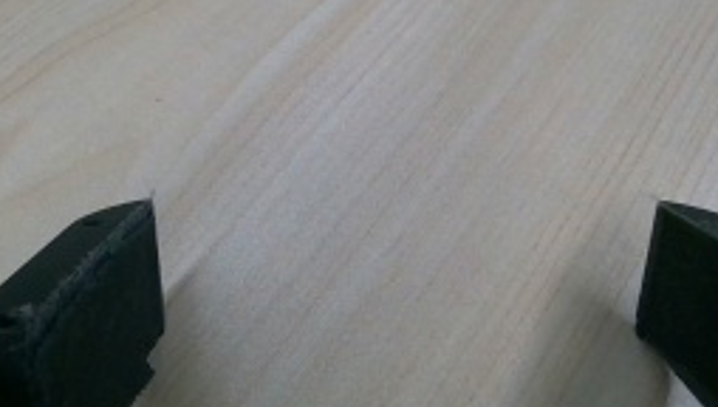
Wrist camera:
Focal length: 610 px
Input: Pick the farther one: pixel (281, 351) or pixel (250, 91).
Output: pixel (250, 91)
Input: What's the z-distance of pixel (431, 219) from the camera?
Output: about 11.1 centimetres
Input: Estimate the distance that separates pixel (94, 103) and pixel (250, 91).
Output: about 3.1 centimetres
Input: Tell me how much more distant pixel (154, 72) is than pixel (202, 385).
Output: about 2.9 centimetres
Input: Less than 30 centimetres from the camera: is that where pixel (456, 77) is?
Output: yes
